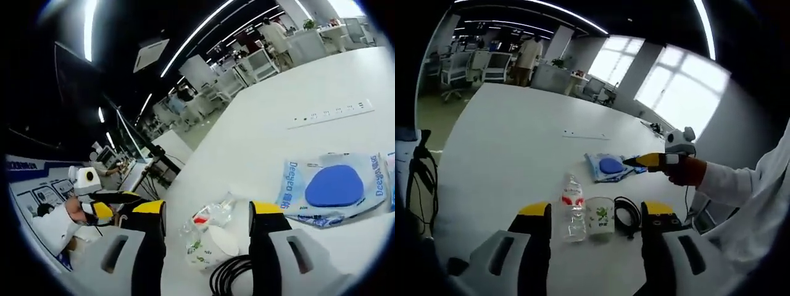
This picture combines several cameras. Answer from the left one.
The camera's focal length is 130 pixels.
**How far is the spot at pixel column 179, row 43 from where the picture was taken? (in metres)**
3.276 m.

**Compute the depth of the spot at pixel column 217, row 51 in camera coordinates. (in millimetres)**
2777 mm.

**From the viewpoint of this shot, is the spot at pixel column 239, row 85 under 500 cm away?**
Yes.

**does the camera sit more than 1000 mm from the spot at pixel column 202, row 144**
No.

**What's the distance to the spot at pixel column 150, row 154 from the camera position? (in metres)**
0.641 m.

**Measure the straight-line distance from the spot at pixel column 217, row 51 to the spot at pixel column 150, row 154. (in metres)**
3.326 m.

